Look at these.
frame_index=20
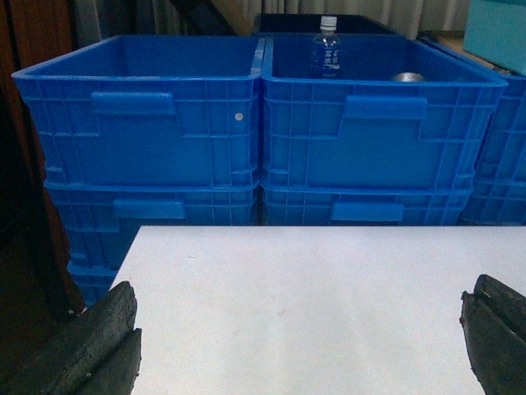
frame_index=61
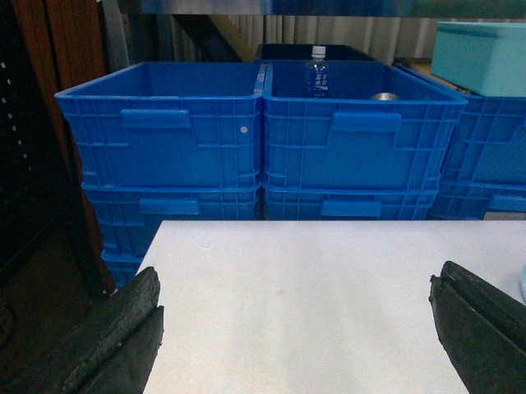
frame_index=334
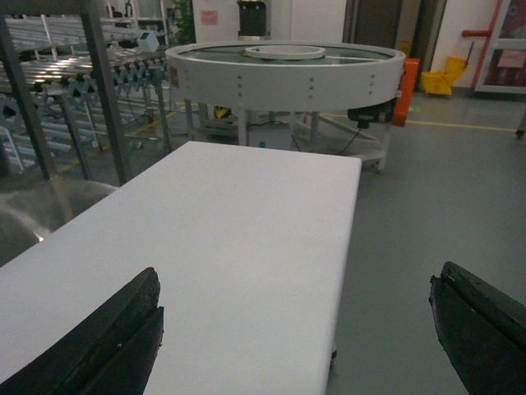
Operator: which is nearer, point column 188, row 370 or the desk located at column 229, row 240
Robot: point column 188, row 370
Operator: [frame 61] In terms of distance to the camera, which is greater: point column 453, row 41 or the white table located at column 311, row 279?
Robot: point column 453, row 41
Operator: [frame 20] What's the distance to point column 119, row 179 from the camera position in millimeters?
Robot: 564
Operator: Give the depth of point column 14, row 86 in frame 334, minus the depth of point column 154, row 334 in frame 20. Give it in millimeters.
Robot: 756
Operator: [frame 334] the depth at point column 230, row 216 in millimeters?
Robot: 604
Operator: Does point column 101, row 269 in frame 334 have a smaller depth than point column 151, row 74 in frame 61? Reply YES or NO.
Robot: YES.
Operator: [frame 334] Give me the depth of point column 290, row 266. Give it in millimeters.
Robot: 485
